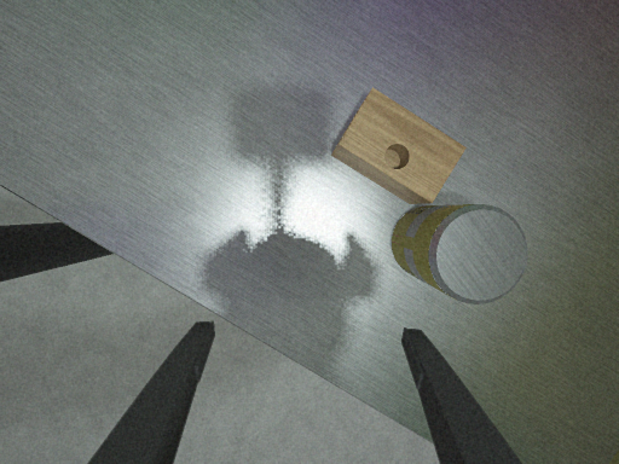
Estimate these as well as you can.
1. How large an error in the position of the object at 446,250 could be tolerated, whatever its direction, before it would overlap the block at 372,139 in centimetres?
0.5
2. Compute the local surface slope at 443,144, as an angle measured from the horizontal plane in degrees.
0
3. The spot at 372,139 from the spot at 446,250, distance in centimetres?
10.9
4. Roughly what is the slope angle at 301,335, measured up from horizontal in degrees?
0
